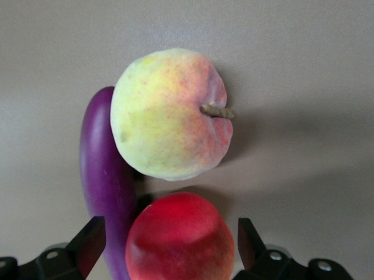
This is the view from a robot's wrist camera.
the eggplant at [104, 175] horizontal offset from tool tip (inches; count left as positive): 2
